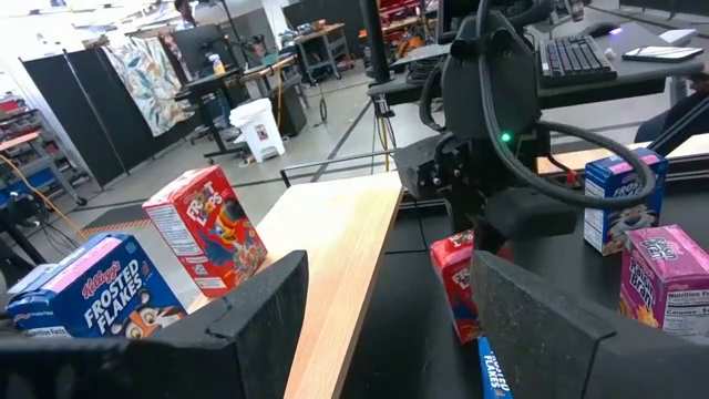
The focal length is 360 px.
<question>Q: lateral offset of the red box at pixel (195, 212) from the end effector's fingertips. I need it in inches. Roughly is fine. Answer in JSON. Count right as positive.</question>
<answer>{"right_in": -6}</answer>
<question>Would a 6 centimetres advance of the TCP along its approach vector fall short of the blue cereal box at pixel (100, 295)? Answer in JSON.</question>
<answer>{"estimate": true}</answer>
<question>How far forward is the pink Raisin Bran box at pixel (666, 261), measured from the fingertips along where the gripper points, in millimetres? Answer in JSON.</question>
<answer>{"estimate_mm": 159}</answer>
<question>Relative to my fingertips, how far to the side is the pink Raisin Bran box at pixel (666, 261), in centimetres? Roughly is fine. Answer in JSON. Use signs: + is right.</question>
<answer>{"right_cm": 24}</answer>
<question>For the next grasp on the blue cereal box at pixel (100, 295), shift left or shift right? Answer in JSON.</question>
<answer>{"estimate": "left"}</answer>
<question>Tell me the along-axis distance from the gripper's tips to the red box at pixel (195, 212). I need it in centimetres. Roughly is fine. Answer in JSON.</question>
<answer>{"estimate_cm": 21}</answer>
